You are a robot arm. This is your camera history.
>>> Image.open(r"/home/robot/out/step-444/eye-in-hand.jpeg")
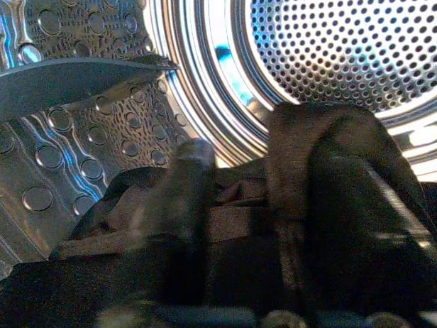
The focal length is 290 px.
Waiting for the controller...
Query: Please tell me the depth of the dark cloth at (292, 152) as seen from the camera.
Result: 86 mm
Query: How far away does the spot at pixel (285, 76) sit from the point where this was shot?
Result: 461 mm
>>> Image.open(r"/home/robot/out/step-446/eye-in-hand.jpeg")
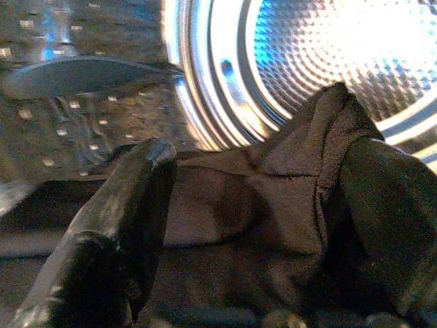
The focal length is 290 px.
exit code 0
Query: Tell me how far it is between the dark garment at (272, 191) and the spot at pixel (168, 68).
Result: 420 mm
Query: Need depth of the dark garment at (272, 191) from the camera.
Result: 121 mm
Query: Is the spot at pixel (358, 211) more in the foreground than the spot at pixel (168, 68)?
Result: yes
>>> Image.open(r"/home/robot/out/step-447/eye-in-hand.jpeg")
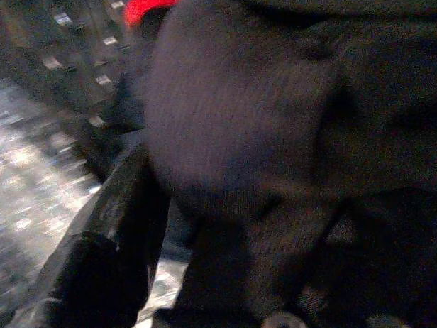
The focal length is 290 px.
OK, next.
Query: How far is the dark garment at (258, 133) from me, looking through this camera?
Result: 58 mm
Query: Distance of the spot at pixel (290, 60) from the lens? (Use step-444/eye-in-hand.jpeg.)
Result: 451 mm
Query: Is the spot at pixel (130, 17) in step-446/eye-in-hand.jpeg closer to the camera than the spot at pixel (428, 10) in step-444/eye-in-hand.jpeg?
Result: no
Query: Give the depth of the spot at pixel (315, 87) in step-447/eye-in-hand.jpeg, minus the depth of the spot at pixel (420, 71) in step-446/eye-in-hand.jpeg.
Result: -336 mm
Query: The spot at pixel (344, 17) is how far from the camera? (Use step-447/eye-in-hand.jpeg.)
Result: 62 mm
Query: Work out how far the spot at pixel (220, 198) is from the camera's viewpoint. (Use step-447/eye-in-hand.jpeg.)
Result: 69 mm
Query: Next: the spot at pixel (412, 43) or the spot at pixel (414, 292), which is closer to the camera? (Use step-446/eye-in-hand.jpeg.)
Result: the spot at pixel (414, 292)
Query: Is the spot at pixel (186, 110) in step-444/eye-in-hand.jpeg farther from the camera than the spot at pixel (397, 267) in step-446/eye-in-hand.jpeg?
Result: yes
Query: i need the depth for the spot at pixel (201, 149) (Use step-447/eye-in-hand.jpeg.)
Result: 63 mm
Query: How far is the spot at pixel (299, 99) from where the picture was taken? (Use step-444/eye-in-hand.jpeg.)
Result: 468 mm
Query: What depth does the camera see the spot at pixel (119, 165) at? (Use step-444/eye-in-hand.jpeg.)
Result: 351 mm
